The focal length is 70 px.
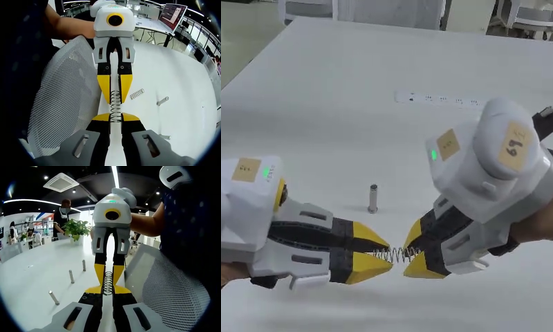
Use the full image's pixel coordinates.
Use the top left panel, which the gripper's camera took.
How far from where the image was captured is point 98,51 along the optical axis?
123mm

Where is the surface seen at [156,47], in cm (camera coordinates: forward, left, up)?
(41.3, -30.7, 24.9)

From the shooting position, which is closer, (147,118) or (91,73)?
(147,118)

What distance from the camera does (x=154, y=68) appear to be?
0.300 m

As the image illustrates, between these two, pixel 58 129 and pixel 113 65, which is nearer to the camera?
pixel 58 129

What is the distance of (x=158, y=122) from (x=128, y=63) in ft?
0.693

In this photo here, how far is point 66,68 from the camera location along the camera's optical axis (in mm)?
165

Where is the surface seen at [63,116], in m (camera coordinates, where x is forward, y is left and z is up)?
(0.144, 0.130, -0.090)

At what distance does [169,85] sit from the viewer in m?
0.249

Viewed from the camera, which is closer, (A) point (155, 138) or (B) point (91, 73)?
(A) point (155, 138)

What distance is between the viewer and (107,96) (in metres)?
0.119

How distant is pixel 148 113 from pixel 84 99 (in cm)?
21.5

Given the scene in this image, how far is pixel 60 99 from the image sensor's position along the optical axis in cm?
14.8

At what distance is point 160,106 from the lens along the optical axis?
20.7 centimetres

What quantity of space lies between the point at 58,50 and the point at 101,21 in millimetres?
128

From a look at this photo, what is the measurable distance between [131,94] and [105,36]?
0.191m

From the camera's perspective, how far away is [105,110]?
0.707 feet

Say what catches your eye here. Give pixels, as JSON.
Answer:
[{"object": "laptop", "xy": [172, 15]}]
